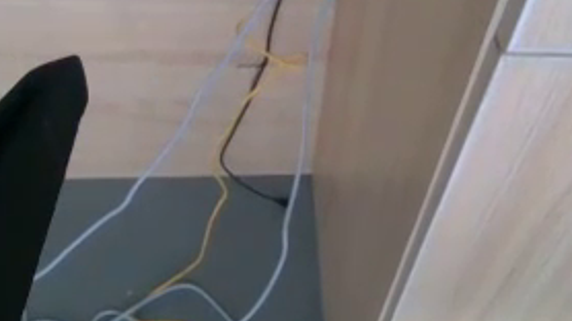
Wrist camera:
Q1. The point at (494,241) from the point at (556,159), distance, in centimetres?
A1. Best guess: 10.8 cm.

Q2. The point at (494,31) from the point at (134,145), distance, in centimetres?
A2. Best guess: 87.6 cm.

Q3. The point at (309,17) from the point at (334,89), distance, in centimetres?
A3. Best guess: 10.7 cm.

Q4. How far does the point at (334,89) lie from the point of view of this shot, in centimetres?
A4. Estimated at 93.5 cm.

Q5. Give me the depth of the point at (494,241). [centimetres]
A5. Looks like 53.1 cm.

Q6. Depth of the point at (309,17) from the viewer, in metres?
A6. Estimated at 0.942 m.

